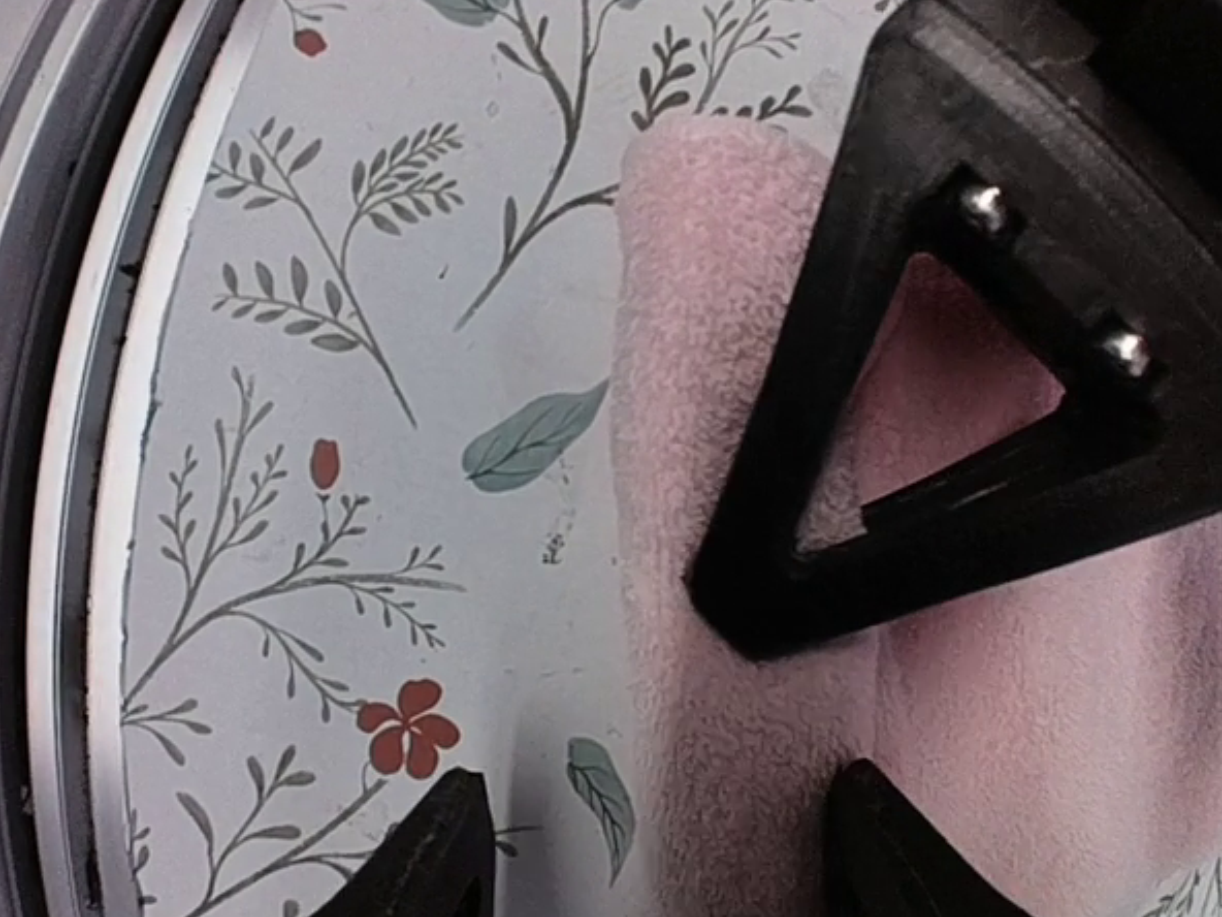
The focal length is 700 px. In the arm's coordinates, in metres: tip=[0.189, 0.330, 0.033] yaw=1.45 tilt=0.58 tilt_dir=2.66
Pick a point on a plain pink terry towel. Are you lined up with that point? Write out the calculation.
Plain pink terry towel: pixel (1072, 717)
Where the gripper would land: (621, 741)
Offset right in the image ≈ 0.101 m
Offset up in the image ≈ -0.010 m, after correcting for the viewing angle (in raw pixels, the point is above the landing spot)
Image right, in the arm's axes = (cos(yaw), sin(yaw)) = (cos(1.45), sin(1.45)) = (0.121, 0.993)
Image up, in the arm's axes = (-sin(yaw), cos(yaw)) = (-0.993, 0.121)
Move = offset right · image right + offset up · image up = 0.101 · (0.121, 0.993) + (-0.010) · (-0.993, 0.121) = (0.022, 0.099) m
Target = tip + move = (0.189, 0.330) + (0.022, 0.099) = (0.211, 0.429) m
Distance to move = √(0.022² + 0.099²) = 0.101 m
Lined up (within 0.02 m)? 0.101 ≥ 0.02, so no
